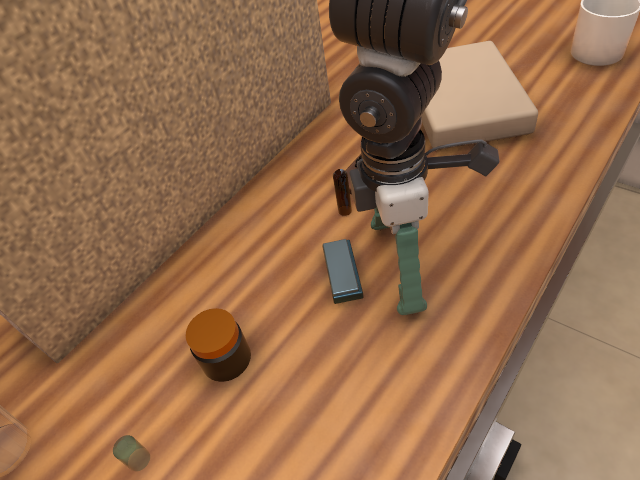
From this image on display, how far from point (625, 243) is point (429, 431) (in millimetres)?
1348

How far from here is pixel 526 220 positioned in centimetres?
70.1

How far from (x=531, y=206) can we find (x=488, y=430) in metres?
0.55

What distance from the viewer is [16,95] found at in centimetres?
49.1

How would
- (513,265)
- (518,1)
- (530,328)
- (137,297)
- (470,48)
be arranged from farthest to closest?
1. (530,328)
2. (518,1)
3. (470,48)
4. (137,297)
5. (513,265)

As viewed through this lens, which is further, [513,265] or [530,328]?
[530,328]

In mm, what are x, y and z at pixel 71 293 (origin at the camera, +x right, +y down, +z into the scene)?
(-298, 64, 628)

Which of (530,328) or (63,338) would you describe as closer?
(63,338)

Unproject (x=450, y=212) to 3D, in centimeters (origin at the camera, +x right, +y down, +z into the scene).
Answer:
(18.1, -3.8, 72.8)

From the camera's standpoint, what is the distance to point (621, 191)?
1.73 m

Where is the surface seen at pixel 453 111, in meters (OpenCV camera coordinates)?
(0.204, -0.196, 0.800)

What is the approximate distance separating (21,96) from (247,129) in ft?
1.09

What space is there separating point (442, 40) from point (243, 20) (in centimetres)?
37.7

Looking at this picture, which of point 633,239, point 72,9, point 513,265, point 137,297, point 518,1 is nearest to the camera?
point 72,9

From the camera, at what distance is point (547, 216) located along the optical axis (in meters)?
0.70

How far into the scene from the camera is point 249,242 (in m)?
0.74

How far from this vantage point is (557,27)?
99.6cm

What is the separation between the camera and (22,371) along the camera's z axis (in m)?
0.65

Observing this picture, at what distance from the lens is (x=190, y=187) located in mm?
725

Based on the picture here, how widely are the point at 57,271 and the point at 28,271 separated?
1.35 inches

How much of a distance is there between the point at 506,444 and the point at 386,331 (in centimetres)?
64.7

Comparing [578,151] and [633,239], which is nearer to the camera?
[578,151]

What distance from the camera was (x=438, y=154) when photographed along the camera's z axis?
809mm
